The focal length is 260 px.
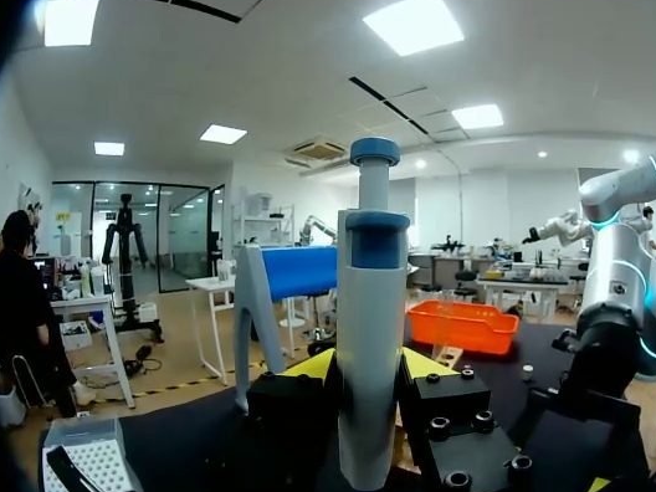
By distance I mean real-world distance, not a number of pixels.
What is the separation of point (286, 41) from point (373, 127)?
1.989 meters

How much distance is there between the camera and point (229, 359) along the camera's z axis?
6.959ft

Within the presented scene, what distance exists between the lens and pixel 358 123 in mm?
3299

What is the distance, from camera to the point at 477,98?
223.6 centimetres

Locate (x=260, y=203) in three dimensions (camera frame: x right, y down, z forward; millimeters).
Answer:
(-1297, -808, 4864)

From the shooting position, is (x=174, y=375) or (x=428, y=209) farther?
(x=428, y=209)

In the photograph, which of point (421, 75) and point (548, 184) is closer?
point (421, 75)

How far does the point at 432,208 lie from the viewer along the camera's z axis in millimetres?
5401

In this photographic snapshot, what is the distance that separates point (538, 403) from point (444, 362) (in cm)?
20.4

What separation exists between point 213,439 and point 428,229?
226.53 inches

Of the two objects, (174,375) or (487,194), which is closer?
(174,375)

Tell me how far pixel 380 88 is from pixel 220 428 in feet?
9.584

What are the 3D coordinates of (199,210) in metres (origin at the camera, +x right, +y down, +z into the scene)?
(-2.982, -0.813, 5.532)

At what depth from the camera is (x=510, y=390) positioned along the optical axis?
342 millimetres

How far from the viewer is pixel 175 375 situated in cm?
169.3

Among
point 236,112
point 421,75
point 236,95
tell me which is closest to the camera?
point 421,75

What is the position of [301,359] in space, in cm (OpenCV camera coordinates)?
(-26.0, 100.4, 219.1)

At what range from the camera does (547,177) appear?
11.842 feet

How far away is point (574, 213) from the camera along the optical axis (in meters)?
1.765

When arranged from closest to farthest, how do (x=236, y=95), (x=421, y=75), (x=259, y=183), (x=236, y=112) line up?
(x=421, y=75), (x=236, y=95), (x=236, y=112), (x=259, y=183)

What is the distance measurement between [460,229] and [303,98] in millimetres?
4007

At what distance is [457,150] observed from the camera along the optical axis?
3.725 metres

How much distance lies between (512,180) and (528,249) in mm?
1427
